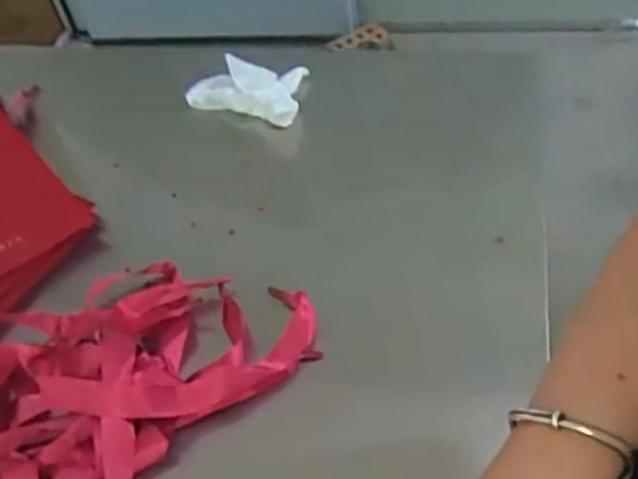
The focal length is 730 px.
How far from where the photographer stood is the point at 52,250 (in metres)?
0.57

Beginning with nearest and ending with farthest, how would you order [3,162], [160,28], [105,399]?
[105,399]
[3,162]
[160,28]

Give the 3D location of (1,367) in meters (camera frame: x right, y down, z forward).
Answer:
(-0.217, 0.088, 0.514)

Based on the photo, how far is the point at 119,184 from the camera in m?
0.68

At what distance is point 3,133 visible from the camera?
2.054 ft

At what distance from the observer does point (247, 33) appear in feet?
7.55

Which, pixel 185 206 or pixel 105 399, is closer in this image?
pixel 105 399

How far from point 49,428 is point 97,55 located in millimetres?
2069

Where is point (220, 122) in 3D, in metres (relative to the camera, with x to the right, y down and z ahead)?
(-0.090, -0.107, 0.688)

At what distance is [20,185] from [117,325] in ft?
0.56

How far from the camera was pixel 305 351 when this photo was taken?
498mm

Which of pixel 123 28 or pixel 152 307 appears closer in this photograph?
pixel 152 307

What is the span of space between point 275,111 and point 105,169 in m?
0.16

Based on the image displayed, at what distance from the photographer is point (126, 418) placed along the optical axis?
17.81 inches

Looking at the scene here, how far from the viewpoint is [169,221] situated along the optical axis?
2.274 feet

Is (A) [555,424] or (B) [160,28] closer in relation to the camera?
(A) [555,424]

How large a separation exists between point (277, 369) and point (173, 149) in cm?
28.2

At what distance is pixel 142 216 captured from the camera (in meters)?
0.69

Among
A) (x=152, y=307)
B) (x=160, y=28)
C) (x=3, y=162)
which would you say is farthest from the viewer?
(x=160, y=28)

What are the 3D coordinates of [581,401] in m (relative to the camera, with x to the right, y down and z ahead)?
(0.112, 0.069, 0.305)

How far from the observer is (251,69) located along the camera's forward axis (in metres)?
0.69

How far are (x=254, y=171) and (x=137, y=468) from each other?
0.30 meters

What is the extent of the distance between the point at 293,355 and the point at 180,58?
6.880 ft
